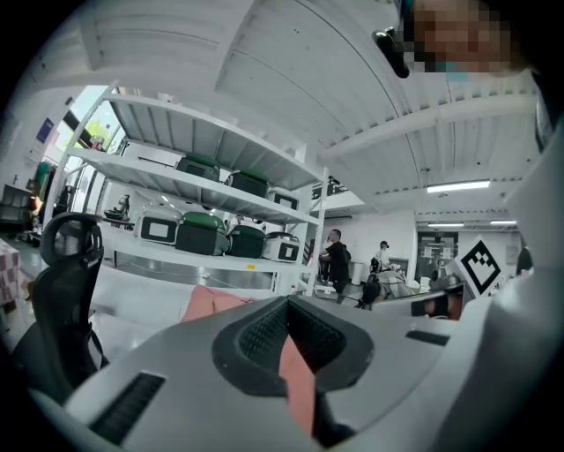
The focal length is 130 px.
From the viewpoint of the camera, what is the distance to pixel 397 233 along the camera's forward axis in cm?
312.9

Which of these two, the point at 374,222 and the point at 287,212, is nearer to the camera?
the point at 287,212

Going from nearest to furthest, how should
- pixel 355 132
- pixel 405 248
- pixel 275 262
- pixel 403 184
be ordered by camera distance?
pixel 275 262, pixel 355 132, pixel 403 184, pixel 405 248

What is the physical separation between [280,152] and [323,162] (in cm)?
142.4

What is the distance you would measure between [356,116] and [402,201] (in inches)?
96.39

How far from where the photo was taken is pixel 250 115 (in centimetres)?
130.3

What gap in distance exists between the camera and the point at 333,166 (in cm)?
212.0

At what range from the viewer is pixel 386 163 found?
185.6cm

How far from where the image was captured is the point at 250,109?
50.90 inches

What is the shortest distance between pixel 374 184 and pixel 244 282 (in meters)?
4.00

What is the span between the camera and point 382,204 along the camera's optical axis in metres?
3.03

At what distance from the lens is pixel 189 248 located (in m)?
0.69

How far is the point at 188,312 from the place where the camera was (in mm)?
486

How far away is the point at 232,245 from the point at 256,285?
2.79 m

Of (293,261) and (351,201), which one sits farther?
(351,201)

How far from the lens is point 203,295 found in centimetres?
59.1

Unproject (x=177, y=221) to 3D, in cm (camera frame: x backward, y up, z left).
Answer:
(-73.2, 3.8, 69.4)

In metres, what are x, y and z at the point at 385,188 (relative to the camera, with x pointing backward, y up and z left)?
(-2.565, 0.889, -2.342)

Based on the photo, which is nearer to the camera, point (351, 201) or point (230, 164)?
point (230, 164)

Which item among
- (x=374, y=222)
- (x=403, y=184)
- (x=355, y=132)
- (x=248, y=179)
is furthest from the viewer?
(x=374, y=222)

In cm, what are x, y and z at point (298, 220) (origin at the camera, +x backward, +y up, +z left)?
(-126.4, 6.4, -13.8)

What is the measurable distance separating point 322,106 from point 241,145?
1199 mm

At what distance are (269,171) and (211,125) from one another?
0.65 metres
